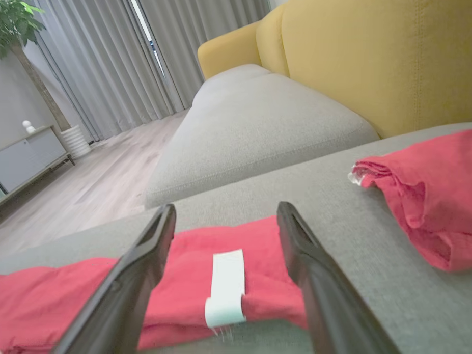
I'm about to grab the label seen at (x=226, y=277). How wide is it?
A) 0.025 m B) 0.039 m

A

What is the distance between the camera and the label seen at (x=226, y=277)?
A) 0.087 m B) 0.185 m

B

